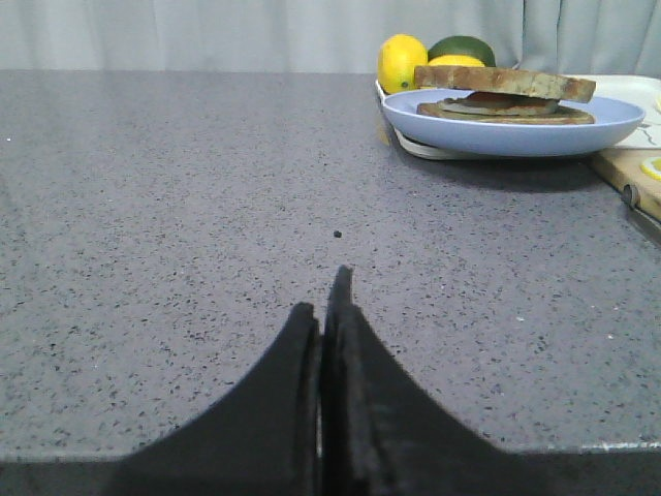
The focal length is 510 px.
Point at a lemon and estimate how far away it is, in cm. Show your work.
Position in the image: (403, 52)
Edges: (378, 64), (425, 64)
Span in the image = 425 - 378 = 47 px
Physical span ~ 5.9 cm
Distance from the camera = focal length * physical span / span in the image = 510 * 5.9 / 47 = 64.0 cm
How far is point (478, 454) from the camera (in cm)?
6.4
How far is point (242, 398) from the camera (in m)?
0.08
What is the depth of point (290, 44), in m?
0.74
